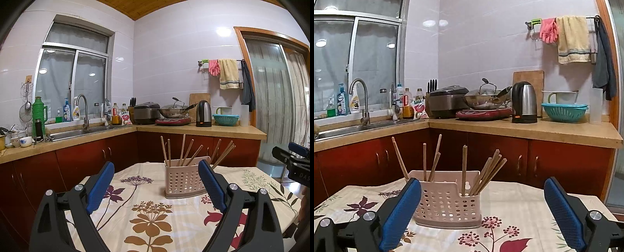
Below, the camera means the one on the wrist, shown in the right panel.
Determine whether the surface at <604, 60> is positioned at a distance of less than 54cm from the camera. no
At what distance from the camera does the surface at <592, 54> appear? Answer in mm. 856mm
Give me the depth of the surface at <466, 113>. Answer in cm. 112cm
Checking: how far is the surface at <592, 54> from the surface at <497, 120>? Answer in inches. 31in
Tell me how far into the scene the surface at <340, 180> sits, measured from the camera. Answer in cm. 72cm
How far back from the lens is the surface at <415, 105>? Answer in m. 1.42m
